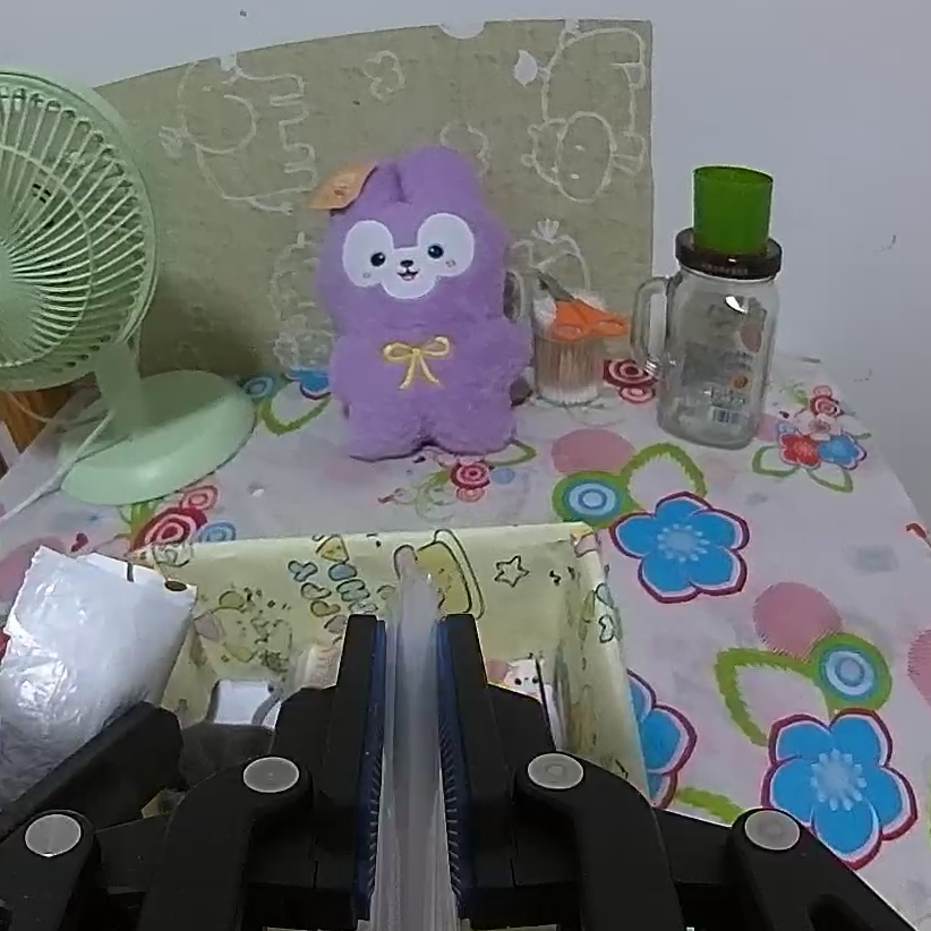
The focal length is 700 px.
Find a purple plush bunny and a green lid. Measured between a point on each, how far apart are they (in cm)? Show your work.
Purple plush bunny: pixel (426, 362), depth ≈ 45.4 cm
Green lid: pixel (728, 194), depth ≈ 36.6 cm
Offset in the image plane ≈ 20.5 cm
Depth offset = 45.4 - 36.6 = 8.8 cm
Straight-line distance = √(offset in the image plane² + depth offset²) = √(20.5² + 8.8²) = 22.3 cm
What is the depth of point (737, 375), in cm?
41.3
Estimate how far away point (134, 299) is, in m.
0.394
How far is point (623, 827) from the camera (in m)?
0.067
